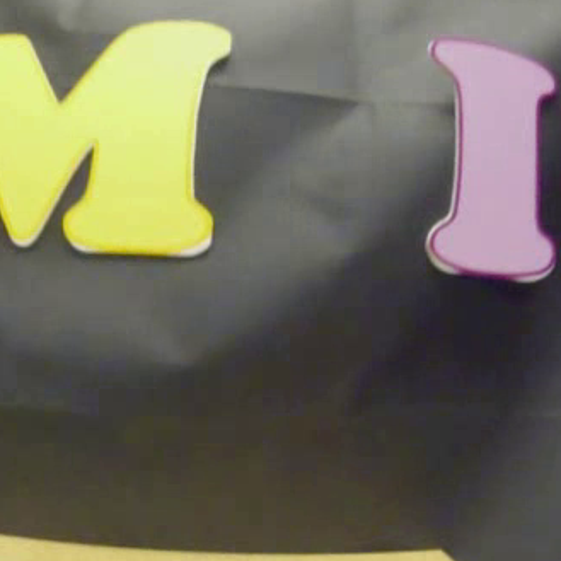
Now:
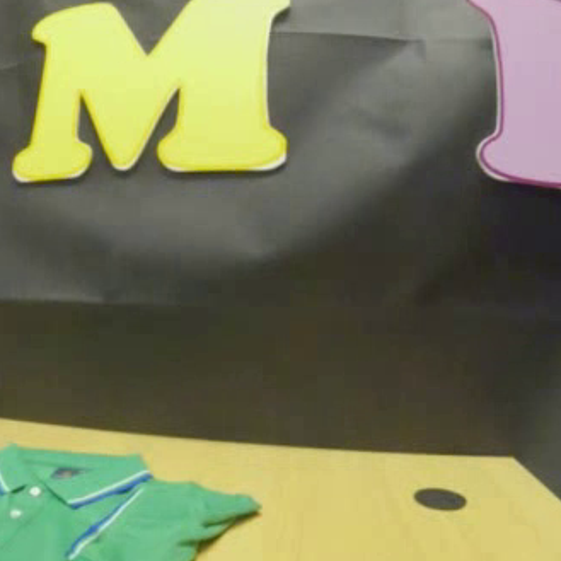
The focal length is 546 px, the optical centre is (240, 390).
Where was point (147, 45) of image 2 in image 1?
[61, 90]
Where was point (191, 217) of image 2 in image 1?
[99, 307]
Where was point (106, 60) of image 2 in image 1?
[12, 106]
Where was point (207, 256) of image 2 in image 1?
[114, 352]
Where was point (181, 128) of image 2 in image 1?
[92, 198]
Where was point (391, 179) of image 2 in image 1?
[328, 268]
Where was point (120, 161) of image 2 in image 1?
[19, 233]
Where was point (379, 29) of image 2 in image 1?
[327, 87]
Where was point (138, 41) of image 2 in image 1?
[51, 86]
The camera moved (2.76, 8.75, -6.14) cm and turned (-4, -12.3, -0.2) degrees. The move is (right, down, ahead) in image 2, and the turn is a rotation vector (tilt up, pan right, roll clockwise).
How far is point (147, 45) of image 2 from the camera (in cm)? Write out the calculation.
Match in image 1: (61, 90)
Lens distortion: too large to triangulate
Depth by eye ≈ 54.5 cm
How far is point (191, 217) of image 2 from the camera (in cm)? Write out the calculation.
Match in image 1: (99, 307)
Lens distortion: too large to triangulate
Depth by eye ≈ 56.9 cm
